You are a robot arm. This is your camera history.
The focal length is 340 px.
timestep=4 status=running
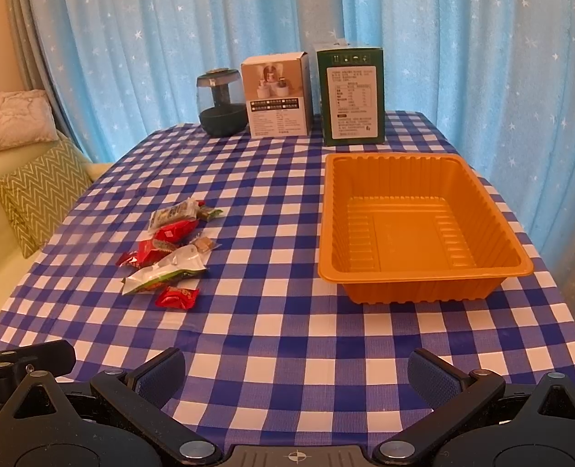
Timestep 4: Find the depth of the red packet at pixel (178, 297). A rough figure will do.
around 38 cm

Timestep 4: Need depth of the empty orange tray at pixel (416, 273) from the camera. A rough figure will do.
around 30 cm

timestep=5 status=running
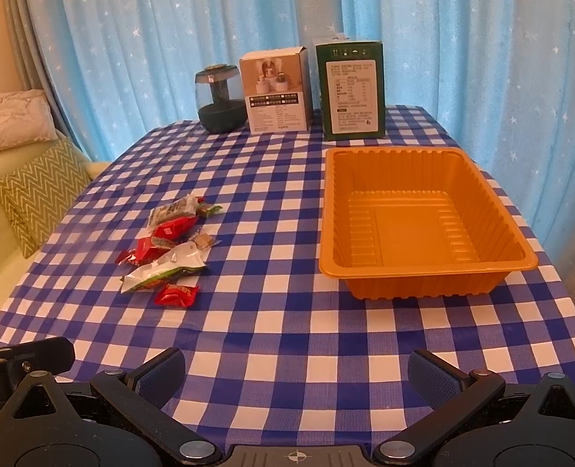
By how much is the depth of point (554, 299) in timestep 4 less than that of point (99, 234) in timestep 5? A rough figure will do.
22 cm

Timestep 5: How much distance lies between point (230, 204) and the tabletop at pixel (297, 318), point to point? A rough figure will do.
around 26 cm

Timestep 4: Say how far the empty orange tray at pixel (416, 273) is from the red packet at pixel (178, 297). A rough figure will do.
around 26 cm

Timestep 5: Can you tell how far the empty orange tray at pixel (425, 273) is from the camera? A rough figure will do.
around 28 cm

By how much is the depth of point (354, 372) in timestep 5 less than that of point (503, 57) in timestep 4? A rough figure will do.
43 cm

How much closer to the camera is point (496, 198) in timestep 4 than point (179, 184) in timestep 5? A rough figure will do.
13 cm

